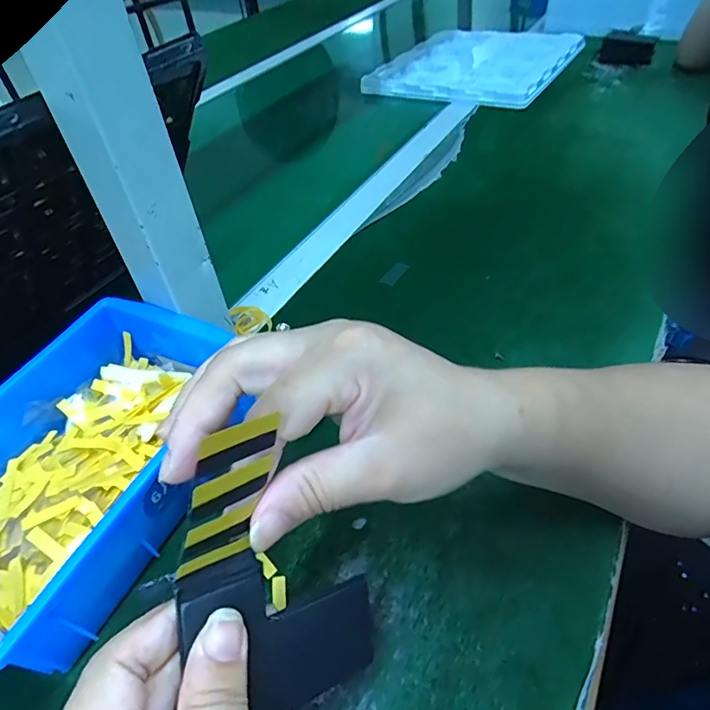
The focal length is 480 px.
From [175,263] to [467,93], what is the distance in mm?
603

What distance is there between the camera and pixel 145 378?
12.98 inches

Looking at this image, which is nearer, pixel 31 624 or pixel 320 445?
pixel 320 445

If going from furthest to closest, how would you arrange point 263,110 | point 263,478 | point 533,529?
1. point 263,110
2. point 533,529
3. point 263,478

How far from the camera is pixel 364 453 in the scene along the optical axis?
16.3 cm

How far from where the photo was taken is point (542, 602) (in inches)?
9.84

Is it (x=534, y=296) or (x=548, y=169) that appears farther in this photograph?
(x=548, y=169)

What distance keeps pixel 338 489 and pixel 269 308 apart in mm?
289

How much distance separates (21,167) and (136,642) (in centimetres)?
26.4

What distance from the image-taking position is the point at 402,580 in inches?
10.41

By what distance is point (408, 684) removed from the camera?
23.2 centimetres

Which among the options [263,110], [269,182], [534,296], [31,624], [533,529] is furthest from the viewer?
[269,182]

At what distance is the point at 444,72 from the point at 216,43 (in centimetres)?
73.9

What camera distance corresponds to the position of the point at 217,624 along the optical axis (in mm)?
155

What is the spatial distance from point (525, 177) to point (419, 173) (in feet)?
0.430

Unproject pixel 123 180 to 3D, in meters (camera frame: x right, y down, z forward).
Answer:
(-0.126, -0.096, 0.265)

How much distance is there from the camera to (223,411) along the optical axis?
6.77 inches

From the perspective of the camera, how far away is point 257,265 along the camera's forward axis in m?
2.125

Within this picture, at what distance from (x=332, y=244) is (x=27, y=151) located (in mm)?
275

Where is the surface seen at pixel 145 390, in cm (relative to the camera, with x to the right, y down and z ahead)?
(-14.8, 2.5, 34.1)

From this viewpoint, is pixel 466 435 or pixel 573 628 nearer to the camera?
pixel 466 435

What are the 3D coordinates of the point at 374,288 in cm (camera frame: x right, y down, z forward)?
(1.8, -6.1, 45.0)

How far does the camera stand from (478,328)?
1.335ft
